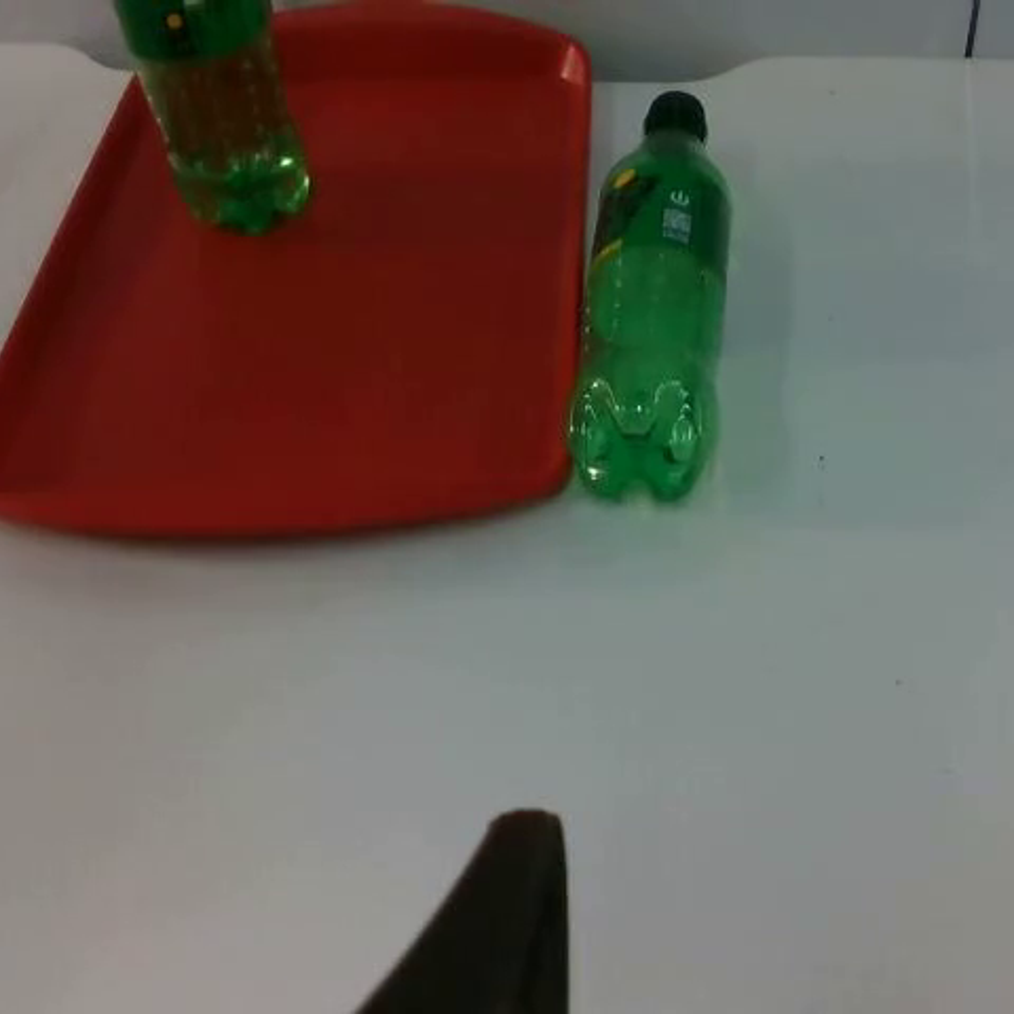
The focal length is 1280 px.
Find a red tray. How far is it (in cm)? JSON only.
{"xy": [360, 368], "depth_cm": 57.5}
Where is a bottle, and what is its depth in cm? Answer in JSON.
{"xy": [641, 417], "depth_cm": 48.1}
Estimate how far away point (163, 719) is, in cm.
46.3
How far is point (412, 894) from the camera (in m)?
0.413
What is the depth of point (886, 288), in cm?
59.3
